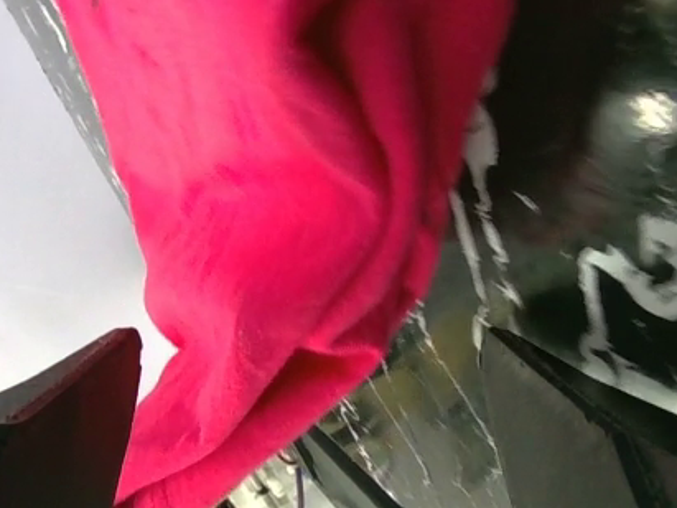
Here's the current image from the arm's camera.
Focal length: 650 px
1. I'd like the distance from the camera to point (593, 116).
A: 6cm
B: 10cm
B
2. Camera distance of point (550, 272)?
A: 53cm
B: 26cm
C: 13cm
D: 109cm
C
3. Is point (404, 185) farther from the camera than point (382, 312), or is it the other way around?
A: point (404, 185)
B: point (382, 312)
B
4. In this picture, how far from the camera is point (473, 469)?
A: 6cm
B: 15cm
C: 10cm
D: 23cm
D
